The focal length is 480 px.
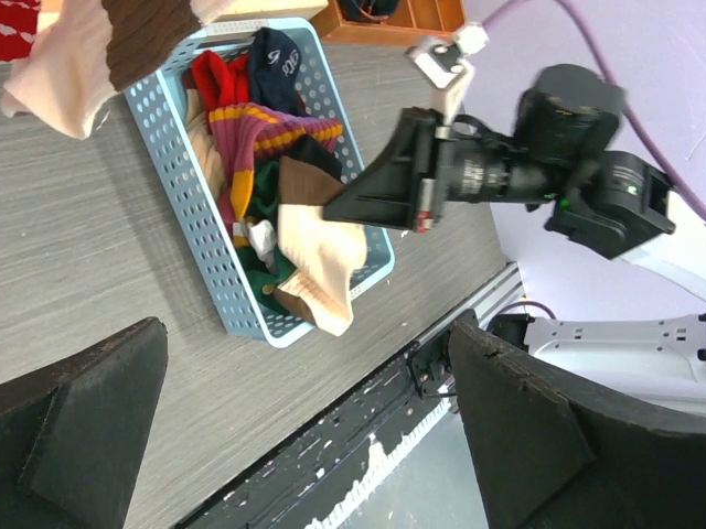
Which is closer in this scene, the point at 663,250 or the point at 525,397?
the point at 525,397

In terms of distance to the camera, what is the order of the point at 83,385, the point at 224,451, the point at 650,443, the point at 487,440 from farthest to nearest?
the point at 224,451 → the point at 487,440 → the point at 83,385 → the point at 650,443

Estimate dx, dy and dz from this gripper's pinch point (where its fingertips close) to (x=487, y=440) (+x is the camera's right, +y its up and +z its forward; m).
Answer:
(0.047, -0.024, -0.030)

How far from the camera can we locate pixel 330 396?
0.59m

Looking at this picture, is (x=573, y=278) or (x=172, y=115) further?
(x=573, y=278)

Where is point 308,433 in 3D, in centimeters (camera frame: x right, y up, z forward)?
(-5.3, -19.9, 55.5)

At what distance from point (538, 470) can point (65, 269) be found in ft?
1.32

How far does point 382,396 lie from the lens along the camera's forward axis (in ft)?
2.15

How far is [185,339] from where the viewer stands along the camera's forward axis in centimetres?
45.6

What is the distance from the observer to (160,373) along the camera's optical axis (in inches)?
5.44

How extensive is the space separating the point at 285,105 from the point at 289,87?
27 mm

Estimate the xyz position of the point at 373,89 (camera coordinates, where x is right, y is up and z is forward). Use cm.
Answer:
(2.9, 26.1, 71.7)

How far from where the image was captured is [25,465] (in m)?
0.07

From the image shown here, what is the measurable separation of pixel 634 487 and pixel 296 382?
1.669 ft

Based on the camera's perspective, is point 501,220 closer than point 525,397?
No

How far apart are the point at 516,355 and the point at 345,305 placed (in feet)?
1.14

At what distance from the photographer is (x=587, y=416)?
3.05 inches

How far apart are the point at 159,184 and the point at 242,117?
0.11 m

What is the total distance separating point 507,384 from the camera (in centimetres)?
10.6

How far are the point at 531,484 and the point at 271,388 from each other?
0.46m

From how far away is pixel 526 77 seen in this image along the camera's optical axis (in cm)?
84.6

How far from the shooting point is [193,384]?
1.501 ft

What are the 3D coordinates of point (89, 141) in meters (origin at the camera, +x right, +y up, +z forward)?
(-0.237, 0.111, 0.409)

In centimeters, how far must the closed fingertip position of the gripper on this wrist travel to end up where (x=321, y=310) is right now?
31.0

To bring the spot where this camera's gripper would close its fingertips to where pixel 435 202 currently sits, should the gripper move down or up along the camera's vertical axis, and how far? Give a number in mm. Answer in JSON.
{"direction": "up", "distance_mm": 71}

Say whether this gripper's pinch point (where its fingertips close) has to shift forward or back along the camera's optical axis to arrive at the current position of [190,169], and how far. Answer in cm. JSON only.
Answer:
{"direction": "forward", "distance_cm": 25.1}

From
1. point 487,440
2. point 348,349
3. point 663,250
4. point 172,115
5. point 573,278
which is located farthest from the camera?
point 573,278
